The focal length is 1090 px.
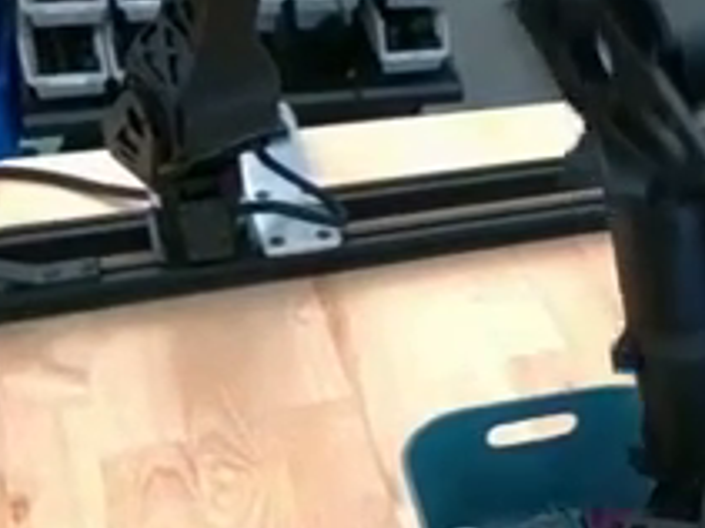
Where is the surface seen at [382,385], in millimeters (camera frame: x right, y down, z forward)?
(20, 74, 658)

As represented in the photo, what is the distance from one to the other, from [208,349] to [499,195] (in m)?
0.246

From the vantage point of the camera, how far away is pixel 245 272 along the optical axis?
733 millimetres

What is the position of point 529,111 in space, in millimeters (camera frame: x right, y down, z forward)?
(150, -128, 916)

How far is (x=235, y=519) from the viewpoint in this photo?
579 millimetres

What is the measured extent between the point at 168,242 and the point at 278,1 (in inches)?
70.31

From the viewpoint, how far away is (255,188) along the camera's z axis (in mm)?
762

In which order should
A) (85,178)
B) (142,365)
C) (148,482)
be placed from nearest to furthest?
1. (148,482)
2. (142,365)
3. (85,178)

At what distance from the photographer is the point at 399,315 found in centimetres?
71.0

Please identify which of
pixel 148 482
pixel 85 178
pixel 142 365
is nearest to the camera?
pixel 148 482

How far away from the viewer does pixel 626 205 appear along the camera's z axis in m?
0.359

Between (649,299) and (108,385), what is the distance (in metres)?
0.389

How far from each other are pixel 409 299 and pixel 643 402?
1.123ft

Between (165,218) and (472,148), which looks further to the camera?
(472,148)

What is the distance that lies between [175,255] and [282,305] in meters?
0.072

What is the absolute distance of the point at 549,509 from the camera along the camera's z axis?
0.551m

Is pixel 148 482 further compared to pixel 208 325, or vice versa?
pixel 208 325

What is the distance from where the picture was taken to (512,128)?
2.917 feet

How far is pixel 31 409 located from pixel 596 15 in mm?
434

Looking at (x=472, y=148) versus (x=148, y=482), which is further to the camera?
(x=472, y=148)

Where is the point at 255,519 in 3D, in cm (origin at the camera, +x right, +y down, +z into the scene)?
(-4.9, 13.4, 57.8)

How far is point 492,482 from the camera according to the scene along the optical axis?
0.541m

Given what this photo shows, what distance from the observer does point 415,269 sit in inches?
29.64
